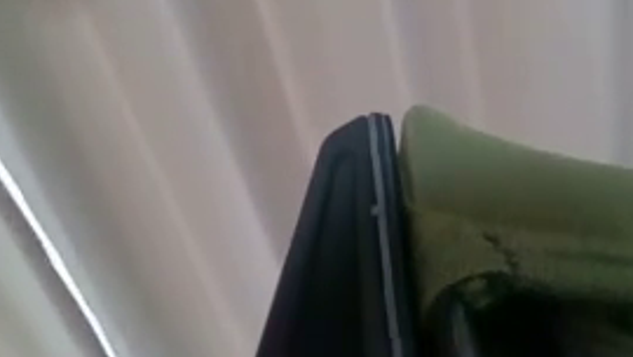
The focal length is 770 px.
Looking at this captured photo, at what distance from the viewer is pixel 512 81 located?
0.810m

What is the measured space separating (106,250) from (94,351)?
0.123 metres

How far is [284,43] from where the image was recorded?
730mm

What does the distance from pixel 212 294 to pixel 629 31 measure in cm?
52.8

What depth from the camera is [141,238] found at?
78.5 cm

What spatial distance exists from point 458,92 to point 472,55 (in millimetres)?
42

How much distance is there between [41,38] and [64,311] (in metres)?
0.275

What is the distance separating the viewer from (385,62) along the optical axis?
2.372 ft

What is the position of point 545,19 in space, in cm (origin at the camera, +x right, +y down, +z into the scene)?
(22.9, -16.0, 76.9)

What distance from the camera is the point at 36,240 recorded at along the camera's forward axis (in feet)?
2.349

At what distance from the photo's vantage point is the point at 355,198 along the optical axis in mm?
111

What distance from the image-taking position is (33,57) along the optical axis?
25.65 inches

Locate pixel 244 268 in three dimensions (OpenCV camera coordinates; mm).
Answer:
(-76, 94, 818)

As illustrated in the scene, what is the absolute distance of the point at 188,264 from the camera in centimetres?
82.8

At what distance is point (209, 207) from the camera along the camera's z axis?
2.531ft

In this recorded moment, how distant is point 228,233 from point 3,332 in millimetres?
264

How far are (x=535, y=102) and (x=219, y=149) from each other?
1.139 feet

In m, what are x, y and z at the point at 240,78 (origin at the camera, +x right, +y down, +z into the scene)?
(-0.070, -0.092, 0.709)
